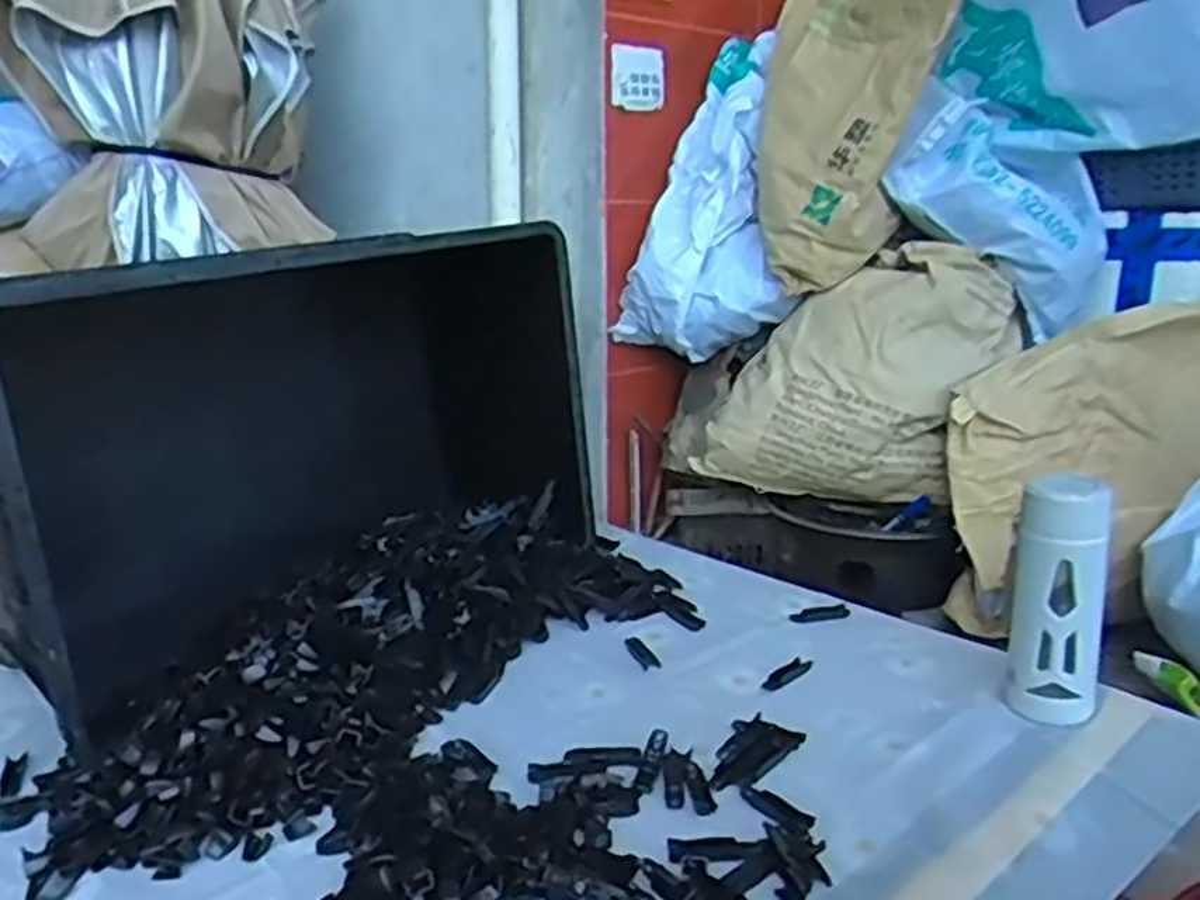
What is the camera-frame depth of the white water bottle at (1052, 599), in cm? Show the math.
Edge pixels: (1068, 473), (1048, 724)
Real size across the line of sight ~ 21.7 cm
Size in pixels = sqrt((1068 - 1048)**2 + (724 - 473)**2) = 252 px
Focal length ~ 970 px
Distance = focal length * real size / size in pixels = 970 * 21.7 / 252 = 83.5 cm
